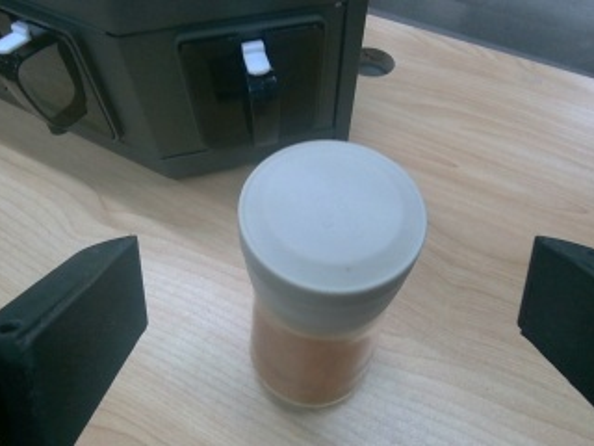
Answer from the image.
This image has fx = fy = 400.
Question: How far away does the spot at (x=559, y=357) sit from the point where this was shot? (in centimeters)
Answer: 8.2cm

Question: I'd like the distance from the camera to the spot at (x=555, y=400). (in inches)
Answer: 7.9in

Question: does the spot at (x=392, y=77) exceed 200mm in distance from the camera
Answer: yes

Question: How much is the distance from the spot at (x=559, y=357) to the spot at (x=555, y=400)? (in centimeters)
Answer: 15.2cm

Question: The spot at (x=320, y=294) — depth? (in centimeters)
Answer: 9.8cm

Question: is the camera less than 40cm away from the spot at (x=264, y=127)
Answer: yes

